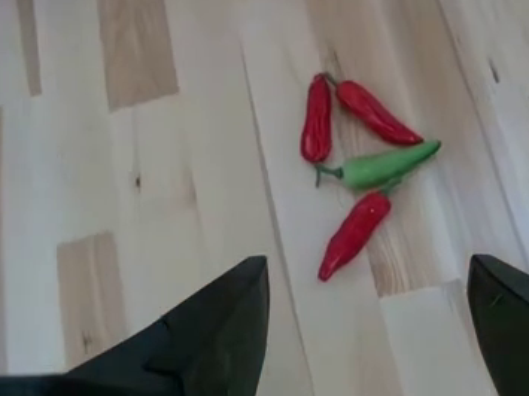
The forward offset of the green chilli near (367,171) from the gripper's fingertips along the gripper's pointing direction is 5.9 inches.
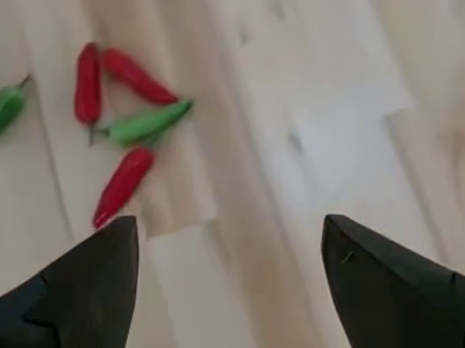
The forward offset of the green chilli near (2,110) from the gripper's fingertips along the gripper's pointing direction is 7.0 inches.
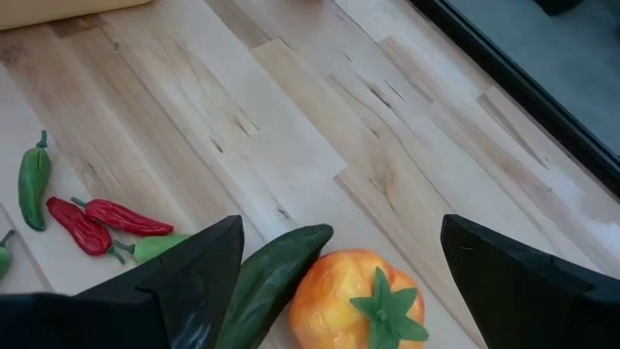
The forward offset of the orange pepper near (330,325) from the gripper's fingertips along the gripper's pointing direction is 1.3 inches.
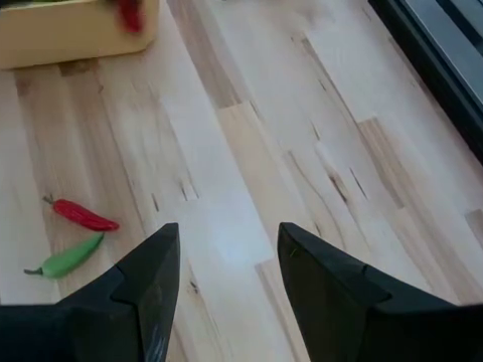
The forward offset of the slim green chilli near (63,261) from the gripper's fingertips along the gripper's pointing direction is 5.0 inches.
